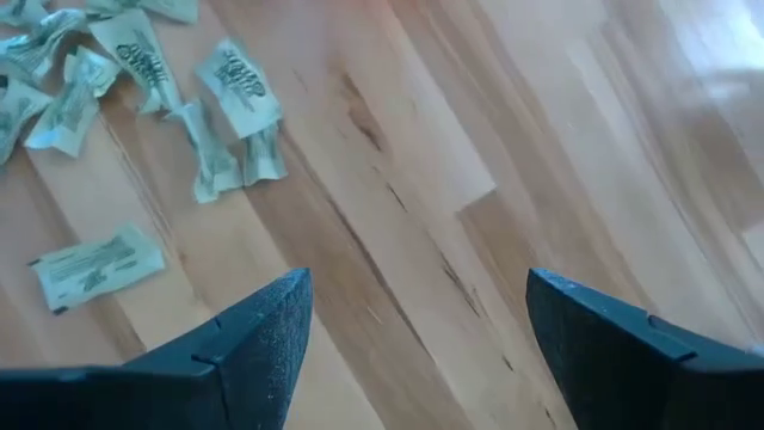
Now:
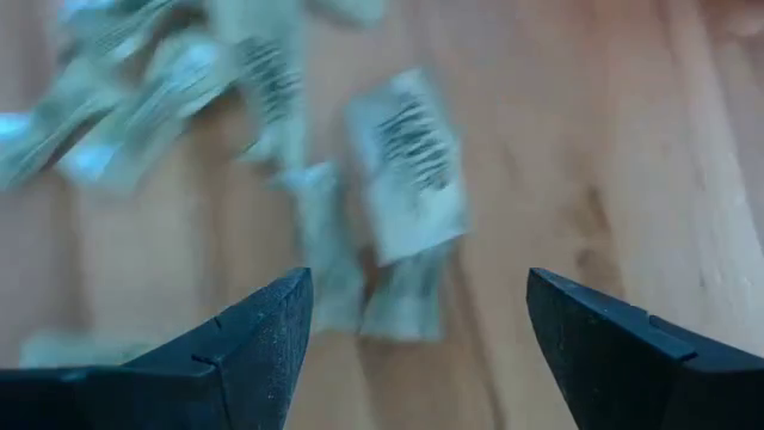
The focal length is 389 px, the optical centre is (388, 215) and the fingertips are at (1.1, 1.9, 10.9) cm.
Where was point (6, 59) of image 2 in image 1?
out of view
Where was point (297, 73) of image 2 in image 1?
[159, 56]
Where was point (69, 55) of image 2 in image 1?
[2, 81]
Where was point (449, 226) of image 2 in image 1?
[273, 114]
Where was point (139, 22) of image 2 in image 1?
[47, 49]
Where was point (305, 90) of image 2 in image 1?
[166, 64]
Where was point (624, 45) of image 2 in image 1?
out of view
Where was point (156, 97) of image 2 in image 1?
[75, 92]
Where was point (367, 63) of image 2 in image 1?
[198, 41]
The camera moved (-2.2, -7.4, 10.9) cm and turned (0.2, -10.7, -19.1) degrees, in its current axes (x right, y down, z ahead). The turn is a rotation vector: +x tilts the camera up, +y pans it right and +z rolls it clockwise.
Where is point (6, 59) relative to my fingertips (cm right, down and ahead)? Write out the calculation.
In image 1: out of view, so can't triangulate
Estimated depth ≈ 14.3 cm
Right of the camera ≈ -14.2 cm
Down from the camera ≈ -5.8 cm
From the fingertips = (right, down, depth) − fingertips = (-14.2, -5.8, 14.3) − (1.1, 1.9, 10.9) = (-15.3, -7.7, 3.4) cm
Between the fingers? no
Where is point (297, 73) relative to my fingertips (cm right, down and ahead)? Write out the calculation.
In image 1: (159, 56)
Lens distortion: small
Without the rotation = (159, 56) rotated by (-0.2, 10.7, 19.1) degrees = (305, 19)
Shift in y = 19 − 73 = -54 px
Pixels from centre = 19 − 215 = -196 px
Depth = (focal length × move down − pixels from centre × move ahead) / shift = (389 × (-7.4) − (-196) × 10.9) / (-54) = (-2878.6 − (-2136.4)) / (-54) = -742.2 / (-54) = 13.7 cm
Right of the camera = (x − centre x) × depth / focal length = (297 − 388) × 13.7 / 389 = -3.2 cm
Down from the camera = (y − centre y) × depth / focal length = (73 − 215) × 13.7 / 389 = -5.0 cm
From the fingertips = (right, down, depth) − fingertips = (-3.2, -5.0, 13.7) − (1.1, 1.9, 10.9) = (-4.3, -6.9, 2.8) cm
Between the fingers? no
